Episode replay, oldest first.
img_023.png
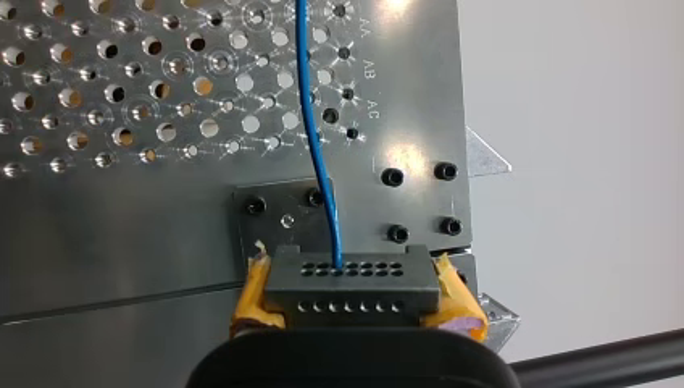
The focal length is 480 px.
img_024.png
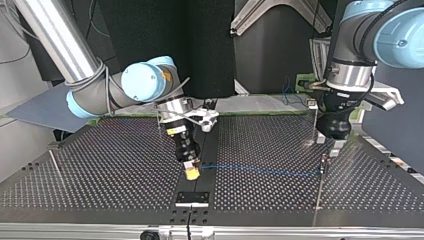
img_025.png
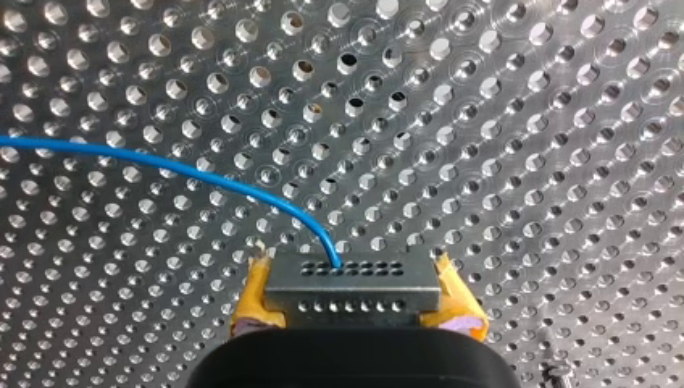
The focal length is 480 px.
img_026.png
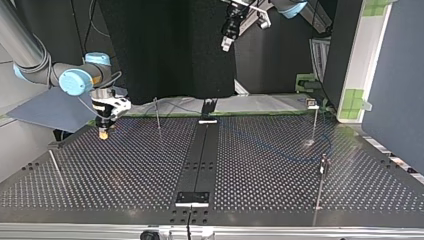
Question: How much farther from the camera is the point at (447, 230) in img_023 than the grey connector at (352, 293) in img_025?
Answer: 150 millimeters.

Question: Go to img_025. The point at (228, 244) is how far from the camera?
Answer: ~273 millimeters.

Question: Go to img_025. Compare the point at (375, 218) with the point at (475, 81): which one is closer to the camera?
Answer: The point at (475, 81).

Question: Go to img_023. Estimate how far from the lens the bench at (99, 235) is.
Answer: ~234 millimeters.

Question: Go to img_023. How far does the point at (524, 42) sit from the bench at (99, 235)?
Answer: ~251 millimeters.

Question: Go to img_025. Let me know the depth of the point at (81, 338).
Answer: ~329 millimeters.

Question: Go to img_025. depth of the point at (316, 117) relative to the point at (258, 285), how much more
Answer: ~105 millimeters.

